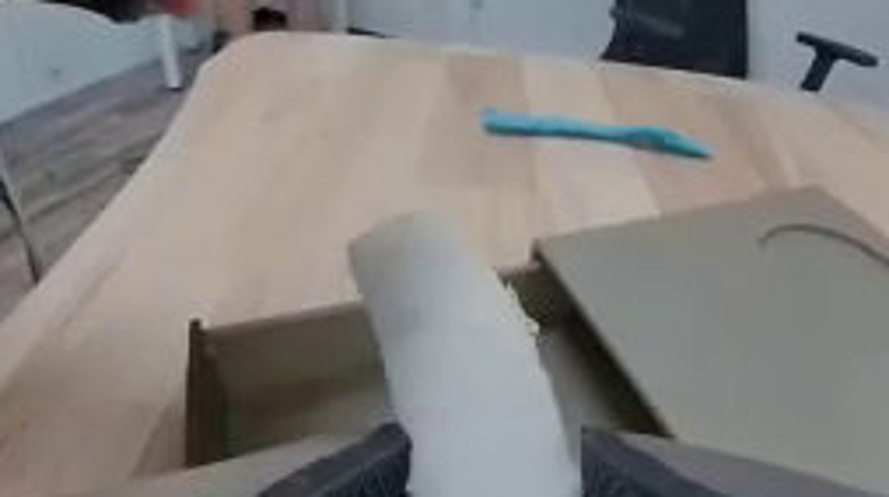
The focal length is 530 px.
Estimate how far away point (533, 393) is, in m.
0.105
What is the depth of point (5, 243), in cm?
113.7
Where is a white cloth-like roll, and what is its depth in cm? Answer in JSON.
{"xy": [453, 376], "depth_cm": 10.6}
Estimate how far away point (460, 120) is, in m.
0.401
